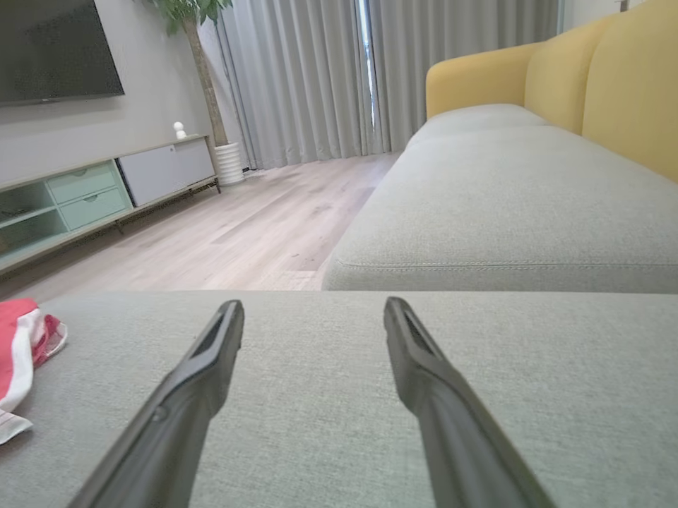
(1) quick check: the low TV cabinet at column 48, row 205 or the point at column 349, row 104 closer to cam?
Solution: The low TV cabinet at column 48, row 205.
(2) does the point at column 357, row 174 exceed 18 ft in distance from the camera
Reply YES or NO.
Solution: NO.
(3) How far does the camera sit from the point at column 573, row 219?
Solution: 1.6 ft.
